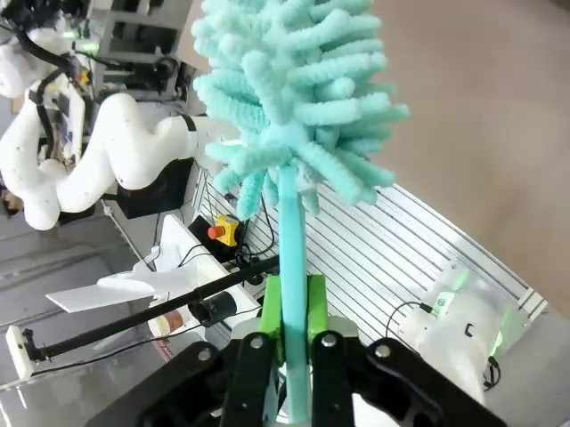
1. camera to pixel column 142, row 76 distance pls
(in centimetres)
206.2 cm
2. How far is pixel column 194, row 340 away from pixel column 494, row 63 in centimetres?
113.9 cm
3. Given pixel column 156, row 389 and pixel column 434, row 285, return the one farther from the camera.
pixel column 434, row 285
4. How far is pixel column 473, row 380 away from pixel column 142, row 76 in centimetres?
251.4 cm
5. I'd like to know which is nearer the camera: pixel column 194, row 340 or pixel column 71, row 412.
pixel column 194, row 340
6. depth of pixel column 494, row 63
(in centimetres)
36.8 cm
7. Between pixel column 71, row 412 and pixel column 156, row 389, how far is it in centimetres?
301.3 cm
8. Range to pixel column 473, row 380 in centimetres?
36.5 cm
